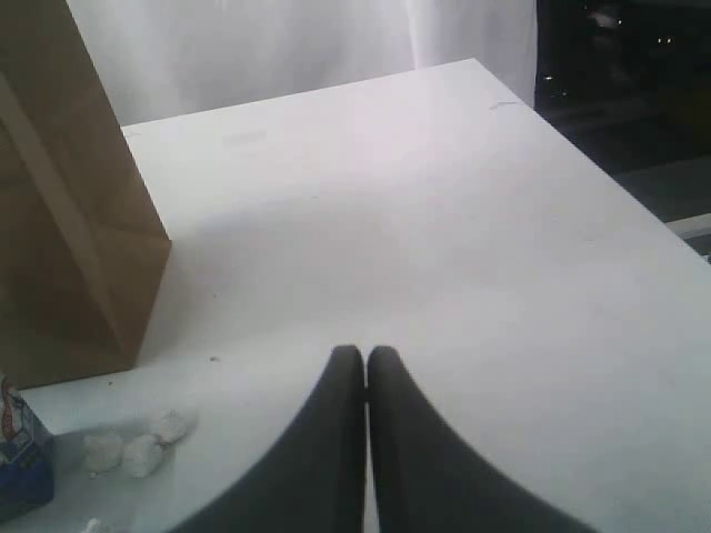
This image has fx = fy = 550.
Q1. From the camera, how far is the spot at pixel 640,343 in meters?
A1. Approximately 0.32 m

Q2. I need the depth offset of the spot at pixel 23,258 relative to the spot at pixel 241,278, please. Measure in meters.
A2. Approximately -0.11 m

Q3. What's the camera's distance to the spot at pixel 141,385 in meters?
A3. Approximately 0.35 m

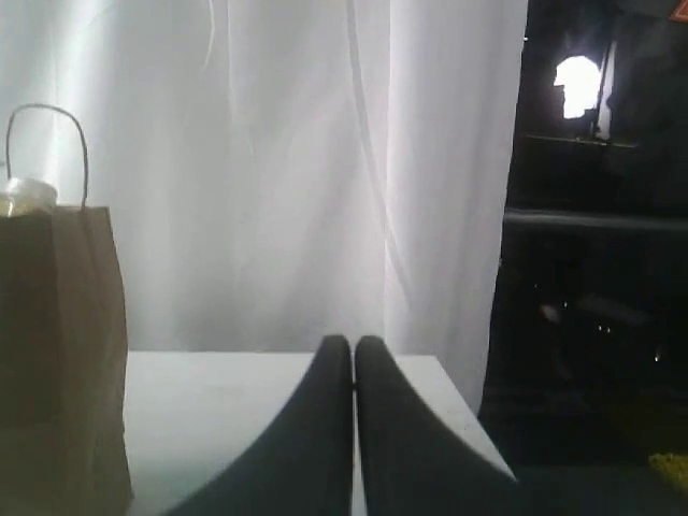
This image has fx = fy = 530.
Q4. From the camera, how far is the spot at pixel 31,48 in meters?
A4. Approximately 0.72 m

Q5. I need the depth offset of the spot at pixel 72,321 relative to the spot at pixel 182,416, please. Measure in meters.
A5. Approximately -0.27 m

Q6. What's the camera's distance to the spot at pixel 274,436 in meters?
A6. Approximately 0.08 m

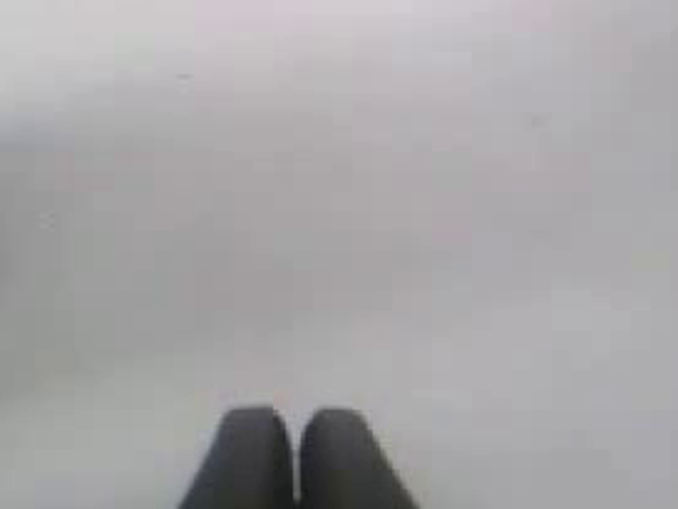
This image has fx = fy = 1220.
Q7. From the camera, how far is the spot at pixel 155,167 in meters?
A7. Approximately 0.45 m

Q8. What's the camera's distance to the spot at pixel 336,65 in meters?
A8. Approximately 0.48 m

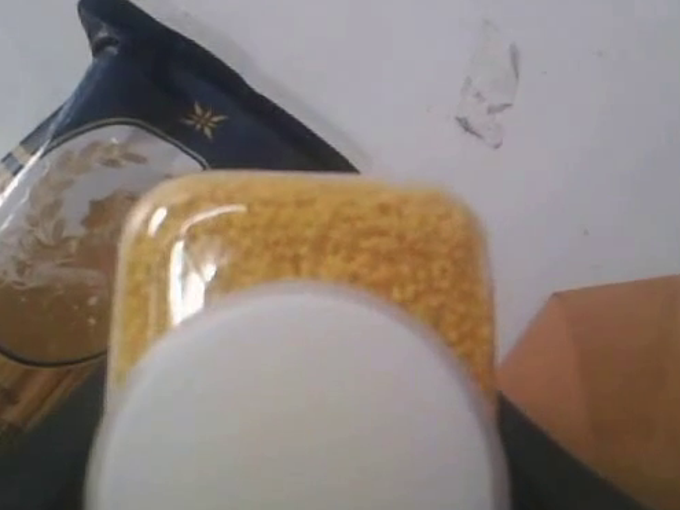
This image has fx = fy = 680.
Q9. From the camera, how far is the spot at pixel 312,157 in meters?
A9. Approximately 0.20 m

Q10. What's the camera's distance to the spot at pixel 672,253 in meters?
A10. Approximately 0.25 m

